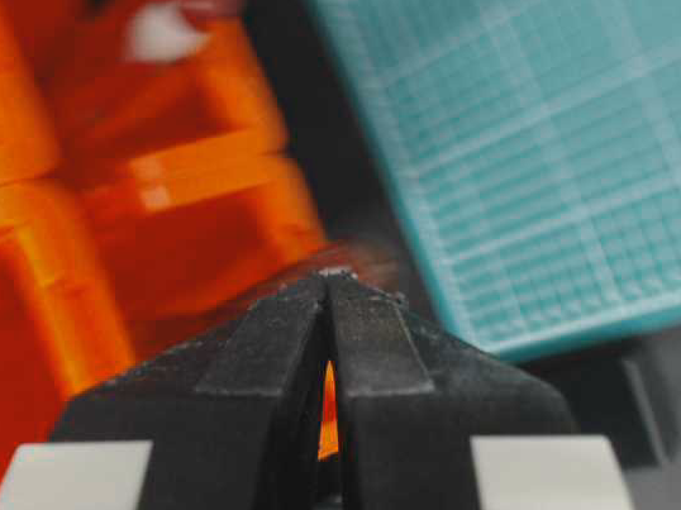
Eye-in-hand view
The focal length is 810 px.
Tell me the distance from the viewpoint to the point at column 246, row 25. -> ~48.1cm.
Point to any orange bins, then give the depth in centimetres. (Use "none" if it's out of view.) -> column 195, row 222, 30.7cm
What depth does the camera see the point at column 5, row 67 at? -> ~21.8cm.
